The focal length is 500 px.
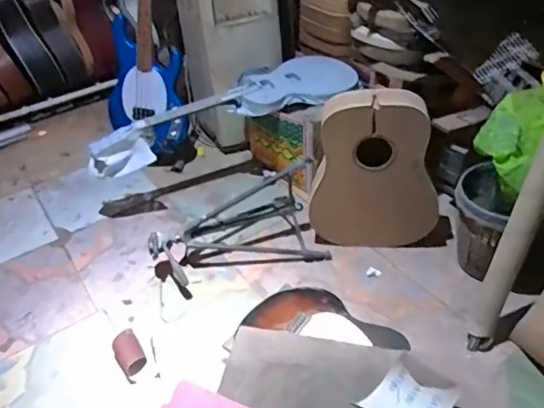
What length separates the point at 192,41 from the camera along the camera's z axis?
1.866 meters

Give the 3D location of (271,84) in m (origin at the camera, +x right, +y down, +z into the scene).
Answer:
(-0.002, -0.412, 1.726)

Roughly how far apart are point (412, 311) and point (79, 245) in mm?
1109

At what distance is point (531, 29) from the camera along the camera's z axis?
57.65 inches

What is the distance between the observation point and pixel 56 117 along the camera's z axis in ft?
7.718

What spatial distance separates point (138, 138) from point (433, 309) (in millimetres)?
1046

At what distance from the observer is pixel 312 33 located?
2.136m

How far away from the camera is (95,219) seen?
1.801m

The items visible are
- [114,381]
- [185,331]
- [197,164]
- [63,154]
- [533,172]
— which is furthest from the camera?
[63,154]

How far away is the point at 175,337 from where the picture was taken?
1.382 metres

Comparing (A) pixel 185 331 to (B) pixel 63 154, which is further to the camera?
(B) pixel 63 154

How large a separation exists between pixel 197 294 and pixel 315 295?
358 millimetres

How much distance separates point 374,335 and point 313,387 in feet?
1.812

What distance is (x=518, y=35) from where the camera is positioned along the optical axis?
1.463 metres

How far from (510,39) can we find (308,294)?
0.949 m

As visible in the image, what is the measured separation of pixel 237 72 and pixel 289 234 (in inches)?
27.67

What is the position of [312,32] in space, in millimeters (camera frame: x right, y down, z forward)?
(171, -730, 2128)

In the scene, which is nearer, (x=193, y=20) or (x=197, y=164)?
(x=193, y=20)

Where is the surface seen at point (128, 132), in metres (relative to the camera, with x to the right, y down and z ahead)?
(-0.461, -0.229, 1.606)

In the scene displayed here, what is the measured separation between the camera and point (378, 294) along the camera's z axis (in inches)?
58.41

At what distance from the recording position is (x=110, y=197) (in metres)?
1.876

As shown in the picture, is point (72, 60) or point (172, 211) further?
point (72, 60)

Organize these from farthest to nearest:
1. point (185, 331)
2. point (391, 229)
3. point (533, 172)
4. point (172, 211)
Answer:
point (172, 211) > point (391, 229) > point (185, 331) > point (533, 172)
